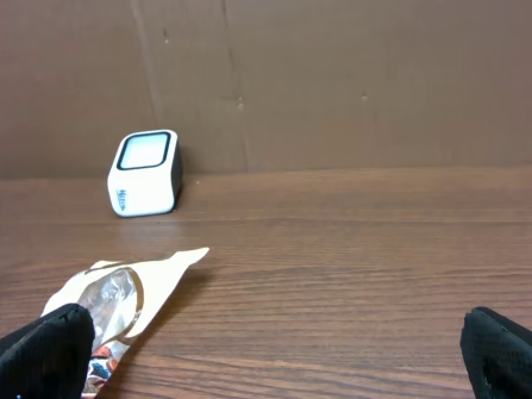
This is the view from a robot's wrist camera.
Operator: Where does the packet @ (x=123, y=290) sit, left or right, with respect to the gripper?
Robot: left
Operator: Compute the distance along the gripper's forward axis from the finger tips to the packet.
Robot: 19.6 centimeters
